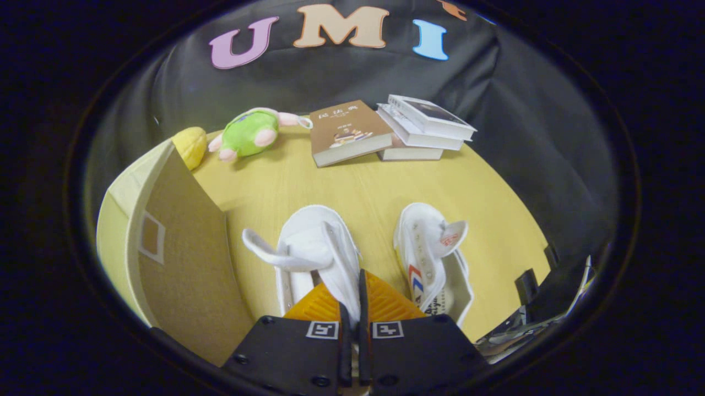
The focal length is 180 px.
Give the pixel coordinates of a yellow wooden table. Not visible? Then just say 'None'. column 352, row 187
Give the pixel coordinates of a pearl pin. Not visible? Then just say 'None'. None
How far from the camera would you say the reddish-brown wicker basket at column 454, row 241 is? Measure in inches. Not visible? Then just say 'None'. None
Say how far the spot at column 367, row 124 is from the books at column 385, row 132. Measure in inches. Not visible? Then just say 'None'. 2.4 inches
